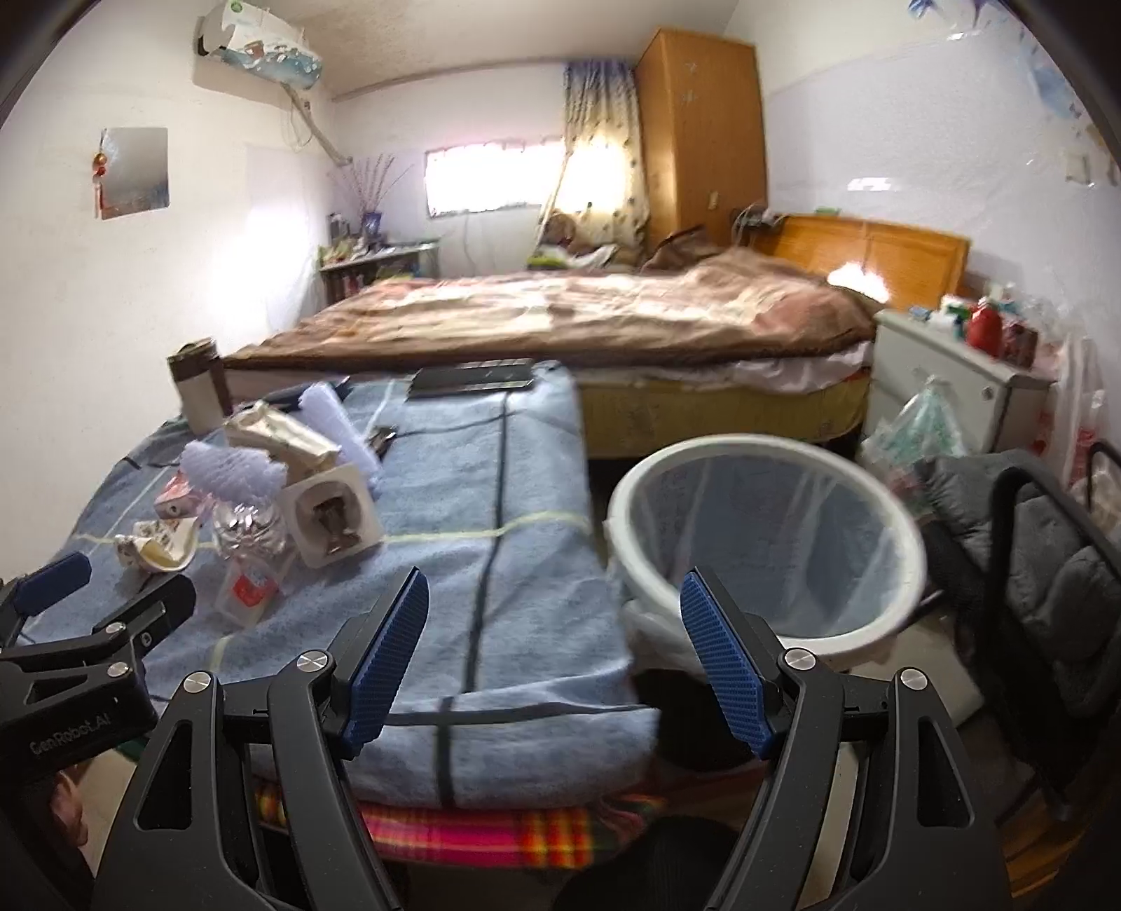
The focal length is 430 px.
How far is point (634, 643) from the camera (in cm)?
23.2
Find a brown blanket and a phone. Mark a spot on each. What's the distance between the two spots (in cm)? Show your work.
Brown blanket: at (741, 305), depth ≈ 118.9 cm
Phone: at (488, 374), depth ≈ 54.2 cm
Offset in the image plane ≈ 77.9 cm
Depth offset = 118.9 − 54.2 = 64.7 cm
Straight-line distance = √(offset in the image plane² + depth offset²) = √(77.9² + 64.7²) = 101.3 cm
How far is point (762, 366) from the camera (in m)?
0.829
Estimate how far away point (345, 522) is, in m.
0.273
